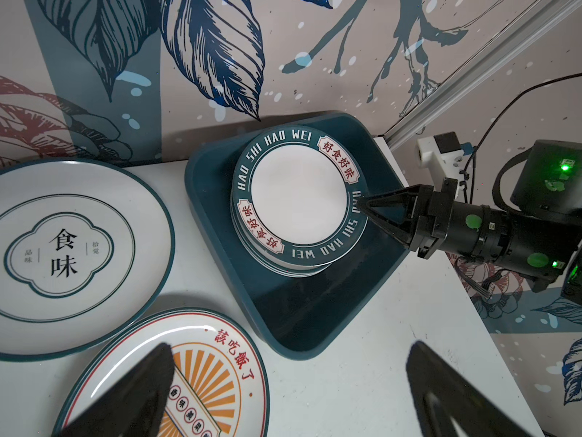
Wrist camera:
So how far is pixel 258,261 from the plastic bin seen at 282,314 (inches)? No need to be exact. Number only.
3
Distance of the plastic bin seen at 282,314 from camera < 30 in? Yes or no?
Yes
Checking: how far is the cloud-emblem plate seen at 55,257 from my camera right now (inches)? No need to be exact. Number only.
9
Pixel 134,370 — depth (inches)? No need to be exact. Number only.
3
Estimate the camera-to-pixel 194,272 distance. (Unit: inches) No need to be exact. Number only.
12
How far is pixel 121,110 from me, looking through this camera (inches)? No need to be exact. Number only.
10
